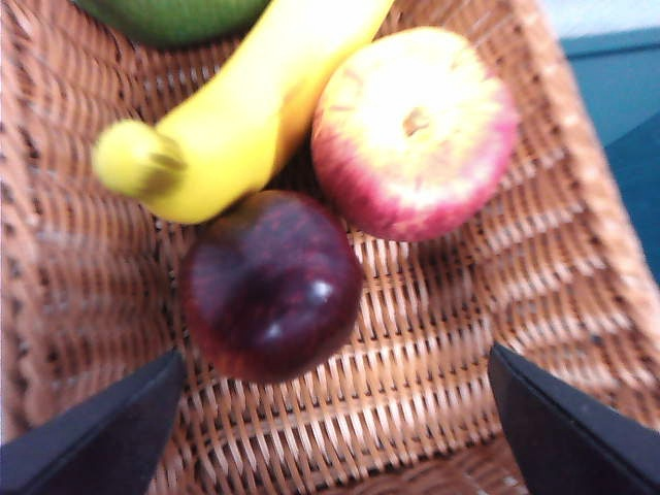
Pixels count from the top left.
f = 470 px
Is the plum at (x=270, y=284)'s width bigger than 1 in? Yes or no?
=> yes
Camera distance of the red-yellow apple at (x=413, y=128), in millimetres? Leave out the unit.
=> 148
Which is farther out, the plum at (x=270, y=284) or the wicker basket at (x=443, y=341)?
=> wicker basket
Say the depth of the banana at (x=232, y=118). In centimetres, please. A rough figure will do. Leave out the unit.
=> 15
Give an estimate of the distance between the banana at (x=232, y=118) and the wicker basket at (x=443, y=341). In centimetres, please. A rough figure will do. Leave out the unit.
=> 12
